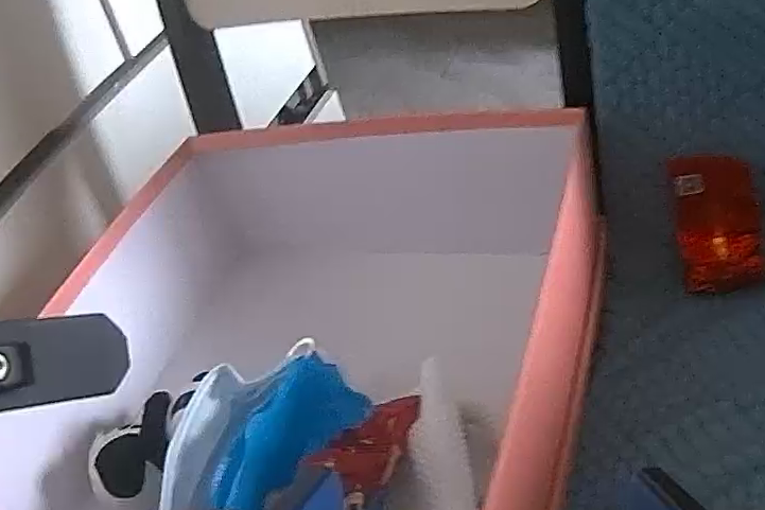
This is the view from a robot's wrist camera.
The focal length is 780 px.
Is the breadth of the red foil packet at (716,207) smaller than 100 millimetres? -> yes
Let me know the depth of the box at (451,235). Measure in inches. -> Maybe 22 inches.
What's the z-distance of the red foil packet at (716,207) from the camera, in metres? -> Somewhere near 0.47 metres.
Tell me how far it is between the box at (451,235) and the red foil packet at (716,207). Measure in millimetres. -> Somewhere around 192 millimetres.
